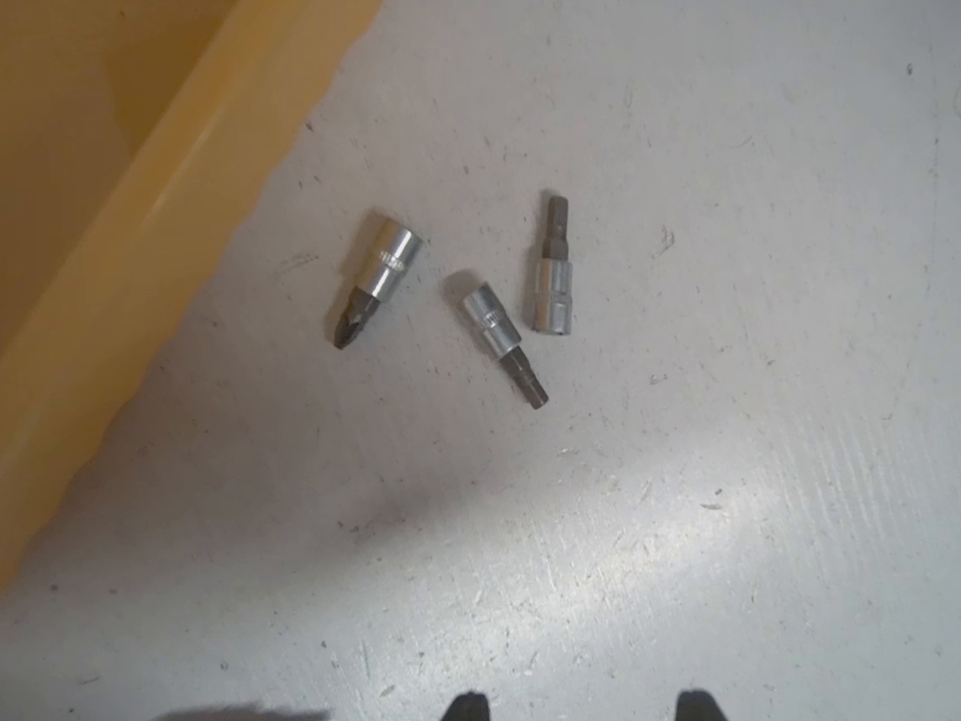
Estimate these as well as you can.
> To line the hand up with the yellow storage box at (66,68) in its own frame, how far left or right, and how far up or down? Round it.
It's 11 centimetres to the left and 9 centimetres up.
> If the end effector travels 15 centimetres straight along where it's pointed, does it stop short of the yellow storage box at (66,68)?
no
